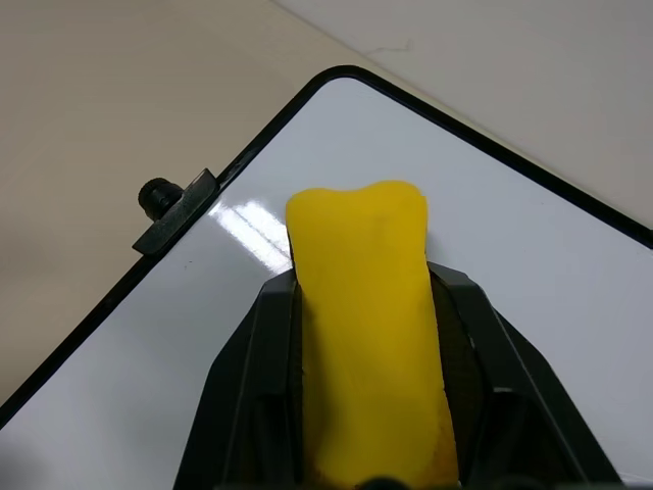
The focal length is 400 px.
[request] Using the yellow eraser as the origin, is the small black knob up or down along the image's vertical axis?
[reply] up
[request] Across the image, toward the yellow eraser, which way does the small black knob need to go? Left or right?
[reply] right
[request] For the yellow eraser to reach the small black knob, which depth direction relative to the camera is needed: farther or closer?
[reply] farther
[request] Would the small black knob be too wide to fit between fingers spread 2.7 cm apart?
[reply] No.
